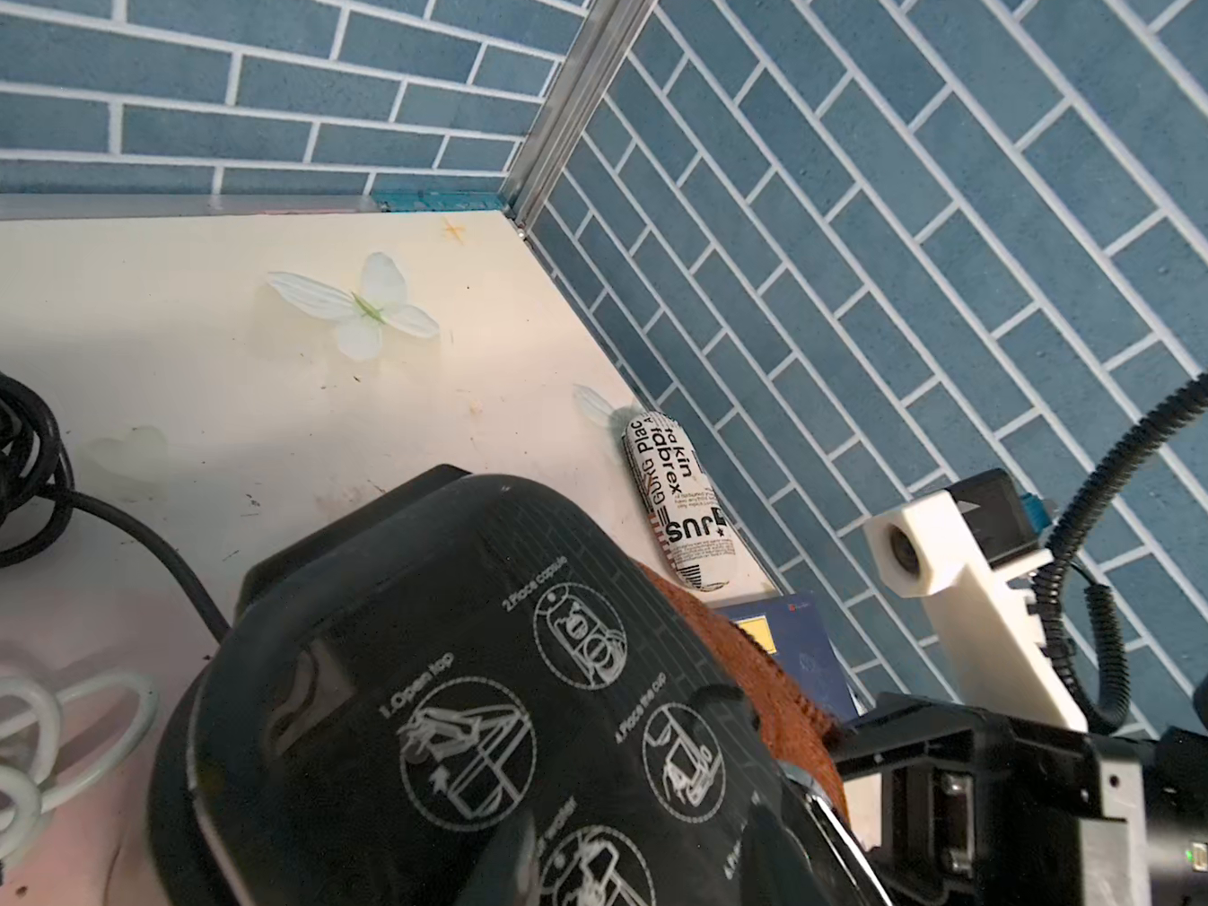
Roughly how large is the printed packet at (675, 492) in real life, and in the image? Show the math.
Physical size ≈ 15.6 cm
Opposite edges: (640, 413), (719, 589)
Size in the image = √((719 - 640)² + (589 - 413)²) = 193 px
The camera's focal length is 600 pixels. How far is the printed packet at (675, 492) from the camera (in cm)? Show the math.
Distance from the camera = focal length × physical size / size in the image = 600 × 15.6 / 193 = 48.5 cm
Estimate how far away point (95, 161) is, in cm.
37.3
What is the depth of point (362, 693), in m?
0.10
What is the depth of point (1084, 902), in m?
0.16
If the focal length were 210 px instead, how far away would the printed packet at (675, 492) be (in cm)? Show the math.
Distance from the camera = focal length × physical size / size in the image = 210 × 15.6 / 193 = 17.0 cm
